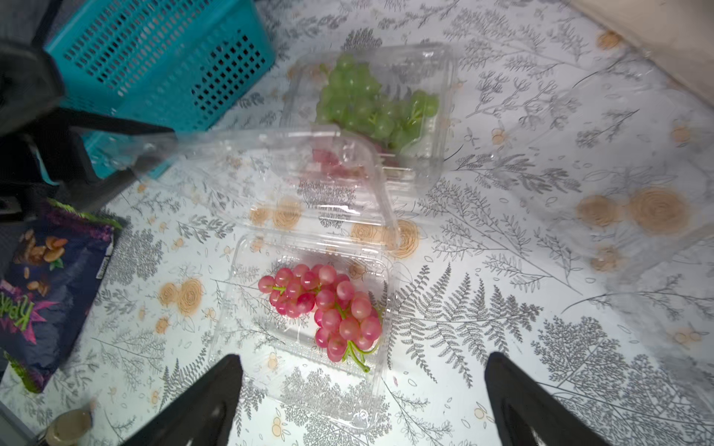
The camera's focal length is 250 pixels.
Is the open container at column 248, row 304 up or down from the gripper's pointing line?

Down

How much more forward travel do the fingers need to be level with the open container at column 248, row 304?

17.1 centimeters

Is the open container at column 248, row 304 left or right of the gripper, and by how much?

Left by 13.9 centimeters

